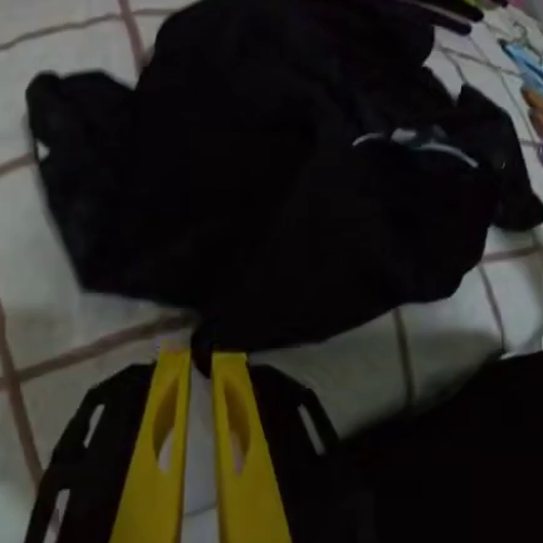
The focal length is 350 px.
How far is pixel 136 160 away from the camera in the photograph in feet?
1.06

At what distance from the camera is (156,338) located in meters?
0.30

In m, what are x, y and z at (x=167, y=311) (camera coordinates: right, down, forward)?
(-0.096, 0.035, 0.317)

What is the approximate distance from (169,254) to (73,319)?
0.11 meters

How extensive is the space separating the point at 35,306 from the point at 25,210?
0.10 m

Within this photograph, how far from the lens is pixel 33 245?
285 mm

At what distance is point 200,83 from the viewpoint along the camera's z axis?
0.36m

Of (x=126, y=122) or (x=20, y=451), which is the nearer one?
(x=20, y=451)

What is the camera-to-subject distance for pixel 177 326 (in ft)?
1.04

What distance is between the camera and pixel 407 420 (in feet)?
1.29

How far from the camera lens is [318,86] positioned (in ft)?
1.36

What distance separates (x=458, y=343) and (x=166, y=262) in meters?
0.40

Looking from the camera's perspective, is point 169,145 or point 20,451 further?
point 169,145

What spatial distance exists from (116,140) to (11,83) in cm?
17.4

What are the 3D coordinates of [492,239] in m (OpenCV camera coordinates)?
(0.360, -0.069, 0.534)

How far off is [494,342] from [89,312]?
553 millimetres

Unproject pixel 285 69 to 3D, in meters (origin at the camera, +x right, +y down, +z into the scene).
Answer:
(0.027, -0.240, 0.398)

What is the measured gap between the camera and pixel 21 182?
0.971ft

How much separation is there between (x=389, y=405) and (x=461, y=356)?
15.2cm

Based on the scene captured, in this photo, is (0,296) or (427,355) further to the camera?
(427,355)

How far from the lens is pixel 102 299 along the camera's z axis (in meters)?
0.30
